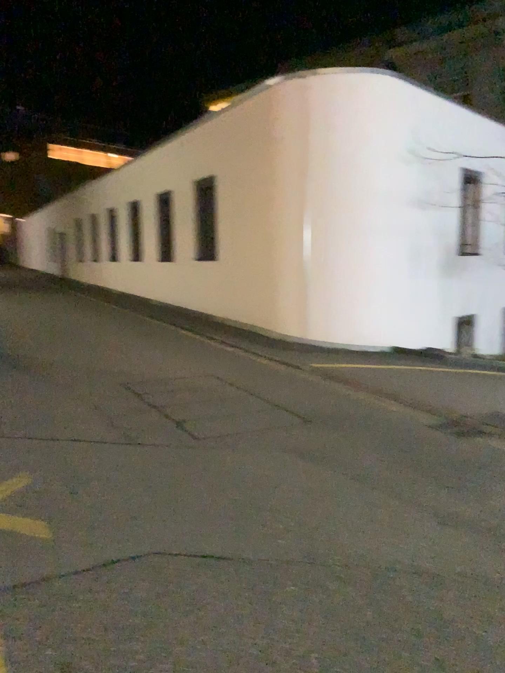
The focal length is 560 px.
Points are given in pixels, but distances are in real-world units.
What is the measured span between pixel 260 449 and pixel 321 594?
1.88m

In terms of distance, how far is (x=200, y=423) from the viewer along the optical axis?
197 inches

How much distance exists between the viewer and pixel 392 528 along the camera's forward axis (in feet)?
10.5

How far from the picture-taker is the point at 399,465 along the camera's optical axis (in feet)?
13.7

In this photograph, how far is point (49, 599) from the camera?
249cm

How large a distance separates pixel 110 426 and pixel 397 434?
2482 millimetres

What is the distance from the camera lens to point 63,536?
3.03m

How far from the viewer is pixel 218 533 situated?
3.10 meters

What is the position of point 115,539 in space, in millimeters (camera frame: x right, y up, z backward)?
(-730, -1129, -3016)

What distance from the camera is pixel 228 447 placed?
14.6 feet

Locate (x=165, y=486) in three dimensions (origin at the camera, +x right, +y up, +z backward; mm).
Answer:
(-564, -1034, -3686)

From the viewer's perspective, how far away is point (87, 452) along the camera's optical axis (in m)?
4.23

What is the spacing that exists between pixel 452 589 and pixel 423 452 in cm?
185

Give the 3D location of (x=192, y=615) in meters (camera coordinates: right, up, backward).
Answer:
(-0.26, -1.23, -2.41)

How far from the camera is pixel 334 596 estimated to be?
2.57 m

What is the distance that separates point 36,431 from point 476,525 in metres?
3.39

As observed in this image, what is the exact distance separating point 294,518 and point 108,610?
125 centimetres
